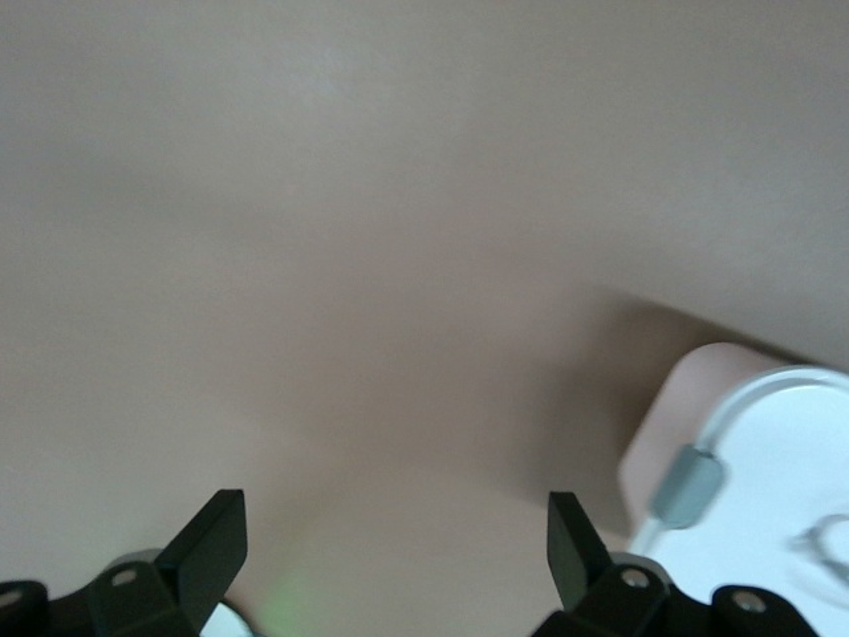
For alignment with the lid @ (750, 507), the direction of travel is right.
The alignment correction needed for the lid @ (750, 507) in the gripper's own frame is 25.2 centimeters to the right and 9.5 centimeters down.
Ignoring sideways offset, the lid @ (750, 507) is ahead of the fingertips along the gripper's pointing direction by 21.3 centimeters.
